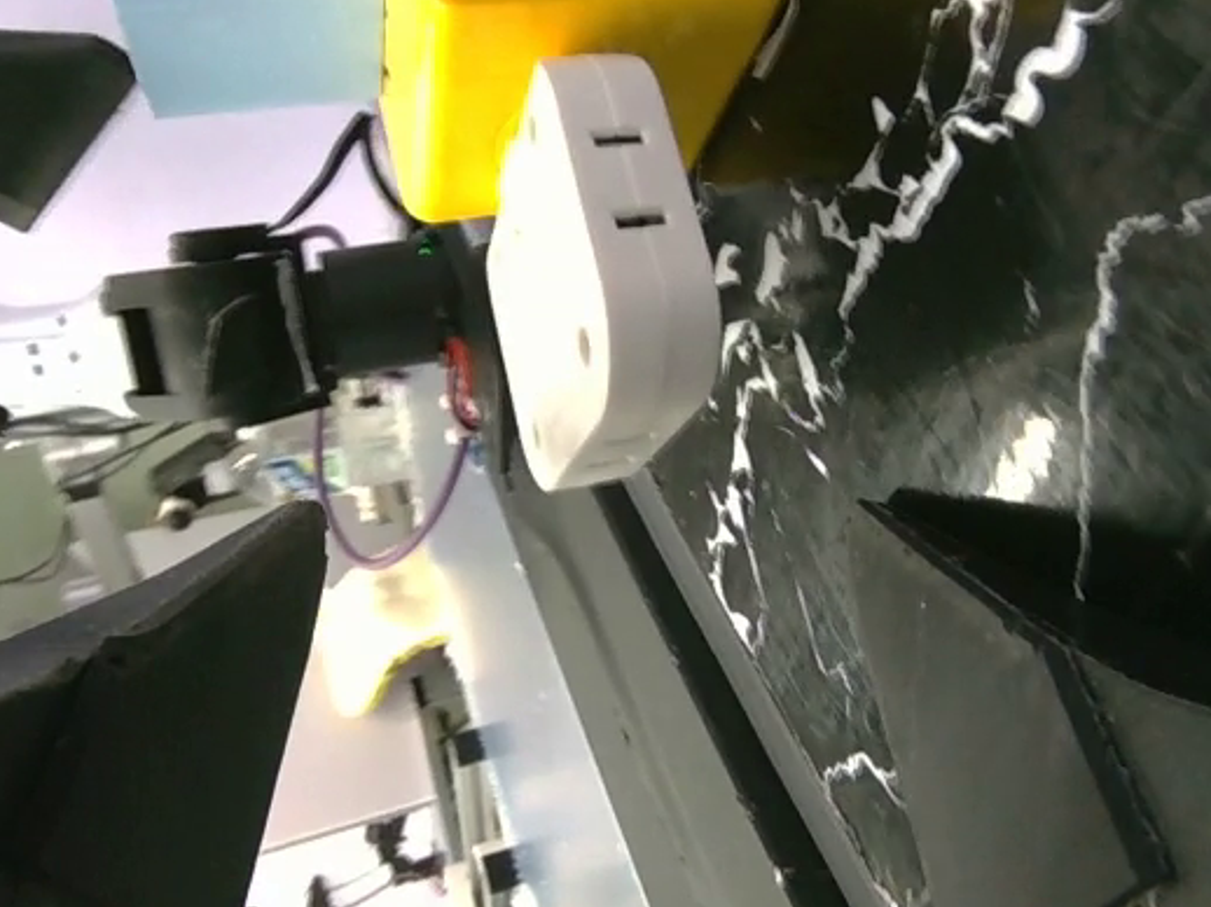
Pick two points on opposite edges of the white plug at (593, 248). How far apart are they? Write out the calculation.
True size ~ 6.0 cm
Edge pixels: (553, 58), (640, 465)
Size in the image = sqrt((640 - 553)**2 + (465 - 58)**2) = 416 px
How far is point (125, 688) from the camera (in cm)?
8.7
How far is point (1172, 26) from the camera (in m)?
0.085
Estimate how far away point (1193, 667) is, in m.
0.079
